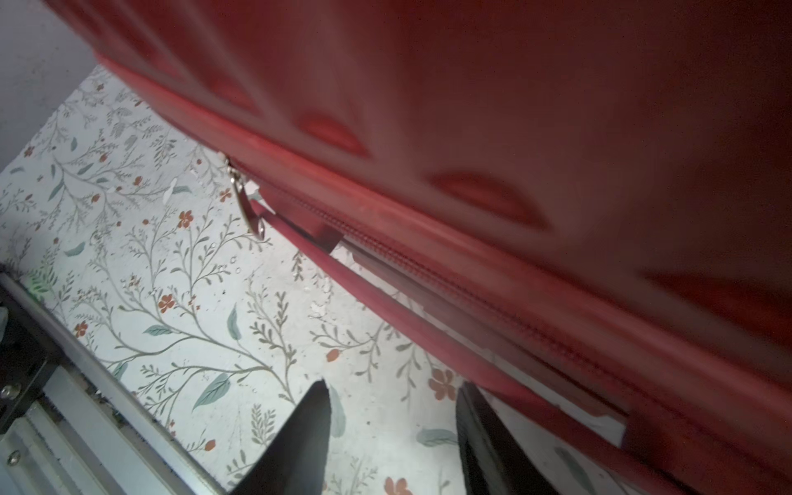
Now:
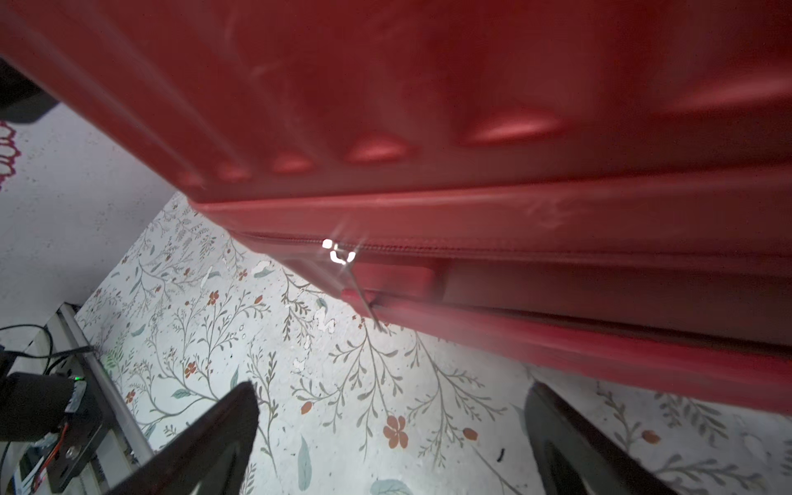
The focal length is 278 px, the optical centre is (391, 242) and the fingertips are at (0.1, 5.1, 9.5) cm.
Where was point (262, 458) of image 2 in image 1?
[282, 404]
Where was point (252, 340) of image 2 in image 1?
[250, 275]
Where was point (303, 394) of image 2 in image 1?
[327, 341]
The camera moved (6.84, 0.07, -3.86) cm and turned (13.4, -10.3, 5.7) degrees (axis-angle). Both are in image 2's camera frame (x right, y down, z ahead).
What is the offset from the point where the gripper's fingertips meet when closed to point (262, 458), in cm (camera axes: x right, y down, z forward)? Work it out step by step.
In image 1: (282, 404)
Lens distortion: small
With the camera's turn undone = (282, 404) rotated by (-13.4, 10.3, -5.7) degrees = (344, 504)
Shift in x = 344 − 262 = 82 px
Pixels from centre = 344 − 391 = -47 px
Depth = (focal length × move right − pixels from centre × move ahead) ÷ shift = (278 × 6.84 − (-47) × (-3.86)) ÷ 82 = (1901.52 − 181.42) ÷ 82 = 1720.1 ÷ 82 = 21.0 cm
Right of the camera ≈ -9.8 cm
Down from the camera ≈ 15.2 cm
Offset = (right, down, depth) − fingertips = (-9.8, 15.2, 21.0) − (0.1, 5.1, 9.5) = (-9.9, 10.1, 11.5) cm
Is that point where the fingertips would close? no
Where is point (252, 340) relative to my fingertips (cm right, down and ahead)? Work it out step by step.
In image 1: (250, 275)
Lens distortion: small
With the camera's turn undone = (250, 275) rotated by (-13.4, 10.3, -5.7) degrees = (309, 351)
Shift in x = 309 − 252 = 57 px
Pixels from centre = 309 − 391 = -82 px
Depth = (focal length × move right − pixels from centre × move ahead) ÷ shift = (278 × 6.84 − (-82) × (-3.86)) ÷ 57 = (1901.52 − 316.52) ÷ 57 = 1585 ÷ 57 = 27.8 cm
Right of the camera ≈ -14.0 cm
Down from the camera ≈ 9.1 cm
Offset = (right, down, depth) − fingertips = (-14.0, 9.1, 27.8) − (0.1, 5.1, 9.5) = (-14.1, 4.0, 18.3) cm
Is that point where the fingertips would close? no
